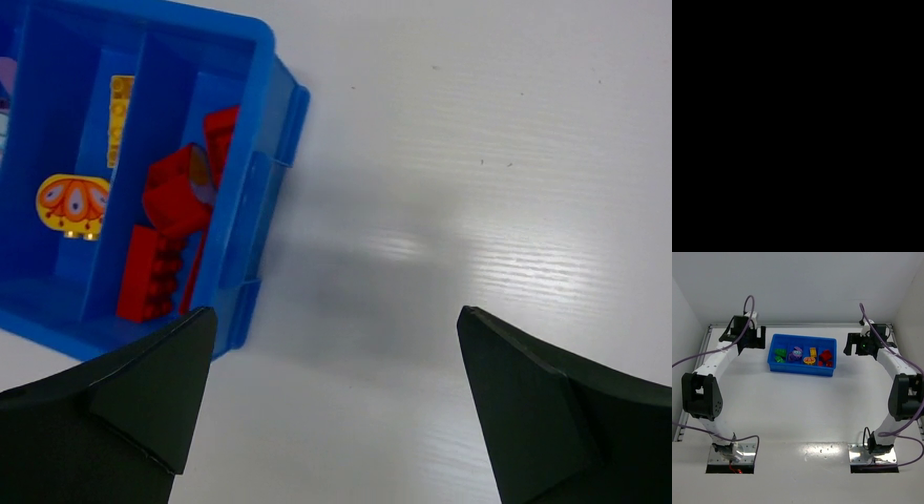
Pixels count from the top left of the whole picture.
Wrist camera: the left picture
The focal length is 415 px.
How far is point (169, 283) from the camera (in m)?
0.29
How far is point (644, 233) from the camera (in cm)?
24.5
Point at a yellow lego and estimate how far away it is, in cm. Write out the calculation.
Location: (73, 203)
Endpoints: (67, 236), (74, 176)
Apparent size = √((74 - 67)² + (236 - 176)²) = 60 px
Physical size ≈ 4.2 cm
Distance from the camera = focal length × physical size / apparent size = 415 × 4.2 / 60 = 29.1 cm
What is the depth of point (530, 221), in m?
0.26
